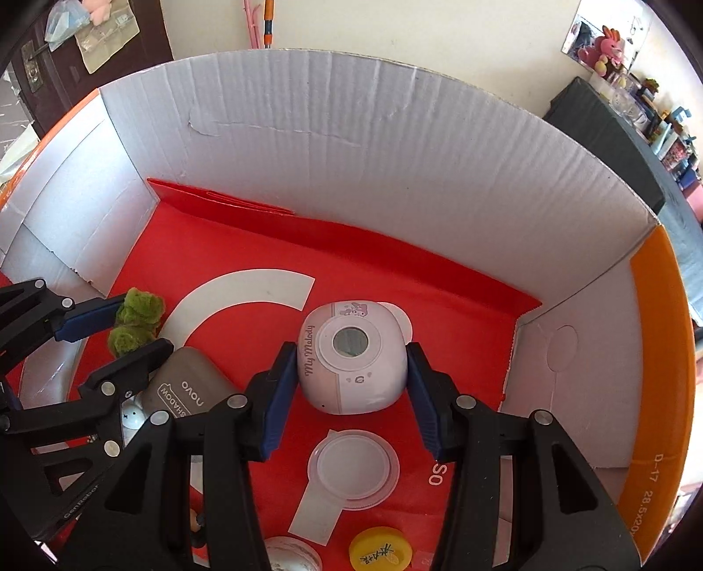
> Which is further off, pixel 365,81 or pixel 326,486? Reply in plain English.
Pixel 326,486 is deeper.
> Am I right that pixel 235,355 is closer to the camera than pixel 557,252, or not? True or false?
false
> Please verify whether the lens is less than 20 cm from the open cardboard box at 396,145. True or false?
true
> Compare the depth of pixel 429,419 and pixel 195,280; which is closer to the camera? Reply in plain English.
Pretty sure it's pixel 429,419.
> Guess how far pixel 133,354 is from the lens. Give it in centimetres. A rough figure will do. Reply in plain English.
Somewhere near 10 cm.
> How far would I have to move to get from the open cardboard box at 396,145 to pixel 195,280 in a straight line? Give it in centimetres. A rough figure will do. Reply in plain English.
I'd say 13 cm.
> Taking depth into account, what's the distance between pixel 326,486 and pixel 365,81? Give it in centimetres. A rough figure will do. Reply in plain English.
About 16 cm.
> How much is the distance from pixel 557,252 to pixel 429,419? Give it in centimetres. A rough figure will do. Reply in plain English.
The distance is about 8 cm.
